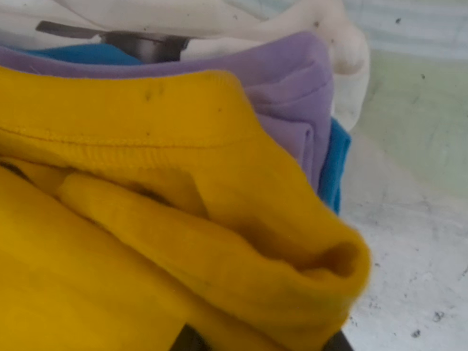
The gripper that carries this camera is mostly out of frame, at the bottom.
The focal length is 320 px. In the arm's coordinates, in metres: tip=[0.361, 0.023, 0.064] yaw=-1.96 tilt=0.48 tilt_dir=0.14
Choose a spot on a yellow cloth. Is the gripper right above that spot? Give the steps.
Yellow cloth: pixel (11, 293)
Spot straight below the gripper: (258, 336)
Gap right in the picture ≈ -0.086 m
Gap up in the picture ≈ 0.004 m
Picture right, in the arm's axes = (cos(yaw), sin(yaw)) = (cos(-1.96), sin(-1.96)) = (-0.379, -0.925)
Picture up, in the arm's axes = (-sin(yaw), cos(yaw)) = (0.925, -0.379)
Move = gap right × picture right + gap up × picture up = -0.086 × (-0.379, -0.925) + 0.004 × (0.925, -0.379) = (0.036, 0.078) m
Goal = tip + move = (0.361, 0.023) + (0.036, 0.078) = (0.397, 0.101) m
Length of the move = √(0.036² + 0.078²) = 0.086 m
Lined up (within 0.02 m)? 0.086 ≥ 0.02, so no
